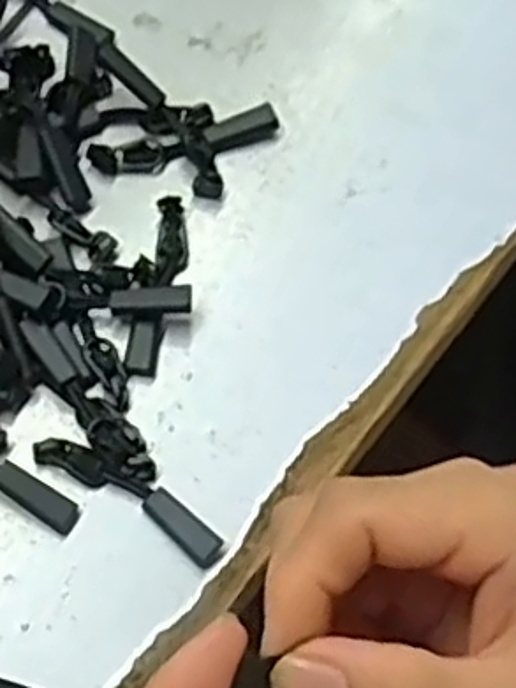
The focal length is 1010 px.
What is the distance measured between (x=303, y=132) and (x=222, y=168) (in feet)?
0.098

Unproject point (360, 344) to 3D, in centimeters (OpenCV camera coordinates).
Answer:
(2.9, 0.1, 30.4)

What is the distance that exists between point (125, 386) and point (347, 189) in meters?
0.099

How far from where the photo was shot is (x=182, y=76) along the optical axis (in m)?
0.341

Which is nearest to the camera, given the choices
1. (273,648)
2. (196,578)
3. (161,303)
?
(273,648)

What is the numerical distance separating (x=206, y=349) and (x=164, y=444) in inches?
1.28

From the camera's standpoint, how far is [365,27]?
0.360m

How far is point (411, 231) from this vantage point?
32.6 centimetres

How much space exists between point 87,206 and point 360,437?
0.109 meters

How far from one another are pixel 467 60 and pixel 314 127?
0.057 m

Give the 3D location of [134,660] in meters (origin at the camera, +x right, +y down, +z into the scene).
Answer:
(-0.032, 0.082, 0.252)

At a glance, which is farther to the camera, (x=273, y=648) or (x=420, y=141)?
(x=420, y=141)

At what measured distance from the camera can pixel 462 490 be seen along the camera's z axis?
214 mm

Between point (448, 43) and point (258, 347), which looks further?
point (448, 43)

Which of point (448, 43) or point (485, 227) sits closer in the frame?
point (485, 227)

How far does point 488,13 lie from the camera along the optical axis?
1.204ft

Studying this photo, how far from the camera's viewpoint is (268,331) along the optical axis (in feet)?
0.991

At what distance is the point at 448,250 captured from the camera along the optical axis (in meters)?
0.323

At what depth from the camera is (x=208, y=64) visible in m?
0.346

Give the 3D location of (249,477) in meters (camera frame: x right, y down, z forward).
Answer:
(-0.002, 0.037, 0.279)

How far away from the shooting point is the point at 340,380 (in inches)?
11.70

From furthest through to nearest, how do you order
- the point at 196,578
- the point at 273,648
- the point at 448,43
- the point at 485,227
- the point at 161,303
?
the point at 448,43 → the point at 485,227 → the point at 161,303 → the point at 196,578 → the point at 273,648
